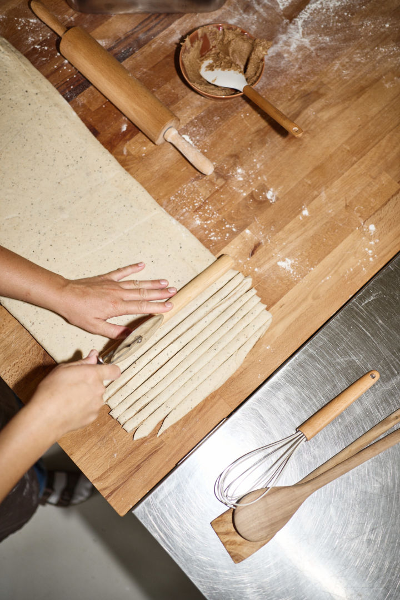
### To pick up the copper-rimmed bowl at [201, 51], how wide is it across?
~12.1 cm

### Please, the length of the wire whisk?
~26.9 cm

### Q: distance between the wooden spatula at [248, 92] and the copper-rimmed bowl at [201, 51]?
~11.7 cm

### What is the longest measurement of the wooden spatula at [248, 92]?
~18.2 cm

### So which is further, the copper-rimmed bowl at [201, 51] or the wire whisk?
The copper-rimmed bowl

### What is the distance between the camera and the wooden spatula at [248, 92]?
~70.1 cm

